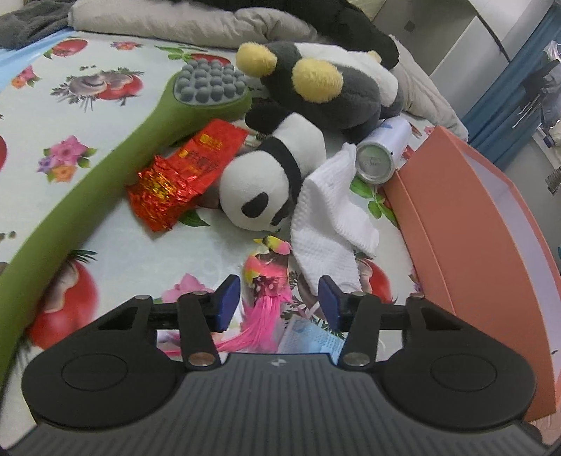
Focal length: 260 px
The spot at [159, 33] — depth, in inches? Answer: 14 in
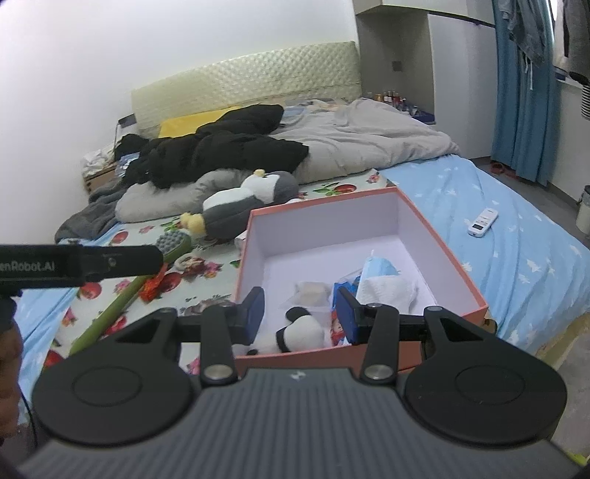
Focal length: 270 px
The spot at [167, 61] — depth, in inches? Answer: 67 in
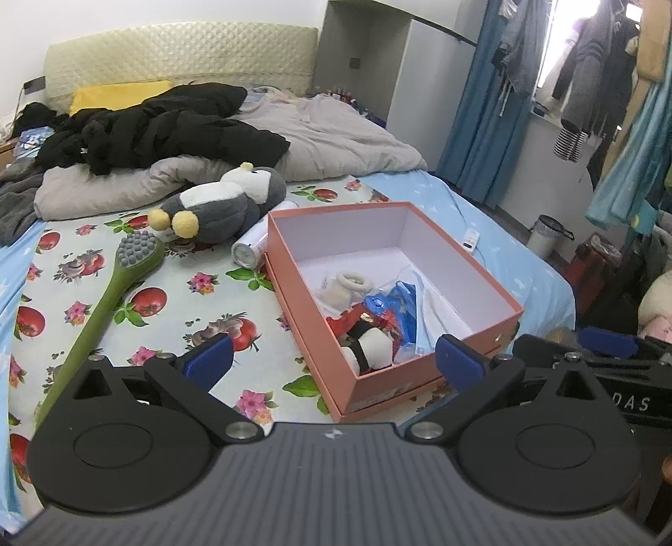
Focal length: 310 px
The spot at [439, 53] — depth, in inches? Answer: 72 in
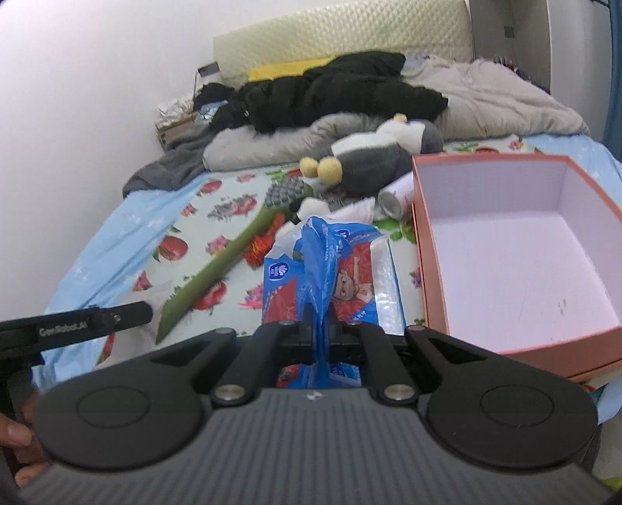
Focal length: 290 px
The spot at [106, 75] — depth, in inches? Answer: 46 in
